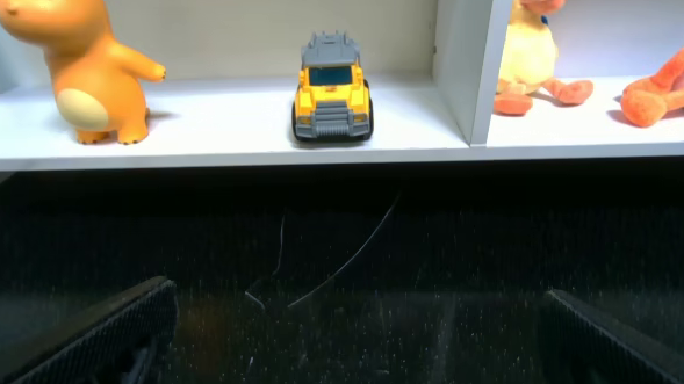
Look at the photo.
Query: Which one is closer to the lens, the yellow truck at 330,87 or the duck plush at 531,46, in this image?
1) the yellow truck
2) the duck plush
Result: 1) the yellow truck
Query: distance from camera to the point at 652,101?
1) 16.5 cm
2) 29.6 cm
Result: 2) 29.6 cm
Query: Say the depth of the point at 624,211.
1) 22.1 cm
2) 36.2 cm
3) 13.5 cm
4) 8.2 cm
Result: 2) 36.2 cm
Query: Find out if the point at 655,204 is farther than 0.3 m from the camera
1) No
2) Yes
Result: 2) Yes
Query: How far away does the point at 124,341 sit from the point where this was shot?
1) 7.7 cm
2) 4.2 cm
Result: 1) 7.7 cm
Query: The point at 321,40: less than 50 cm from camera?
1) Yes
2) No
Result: 1) Yes
